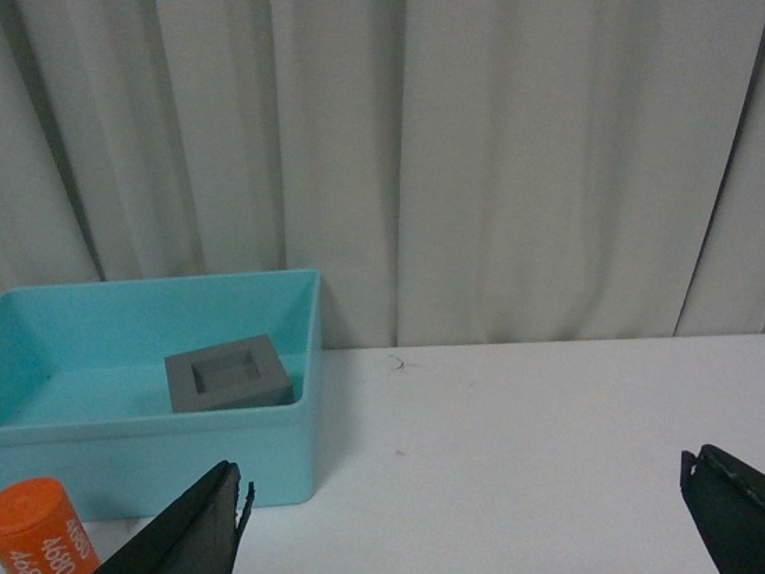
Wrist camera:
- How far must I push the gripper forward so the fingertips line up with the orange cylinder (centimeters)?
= 14.9
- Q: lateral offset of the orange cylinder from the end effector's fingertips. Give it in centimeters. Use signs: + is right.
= -22.4
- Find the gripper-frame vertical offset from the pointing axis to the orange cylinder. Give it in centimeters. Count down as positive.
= 18.4
